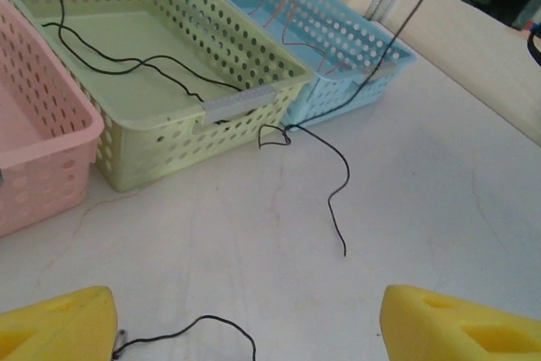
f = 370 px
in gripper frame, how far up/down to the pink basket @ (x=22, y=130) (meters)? Down by 0.032 m.
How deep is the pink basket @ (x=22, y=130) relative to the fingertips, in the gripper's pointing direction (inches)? 8.5 in.
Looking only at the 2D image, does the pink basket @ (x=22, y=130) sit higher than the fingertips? Yes.
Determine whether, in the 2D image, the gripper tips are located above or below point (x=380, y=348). Above.
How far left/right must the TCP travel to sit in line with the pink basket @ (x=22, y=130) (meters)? Left by 0.186 m.
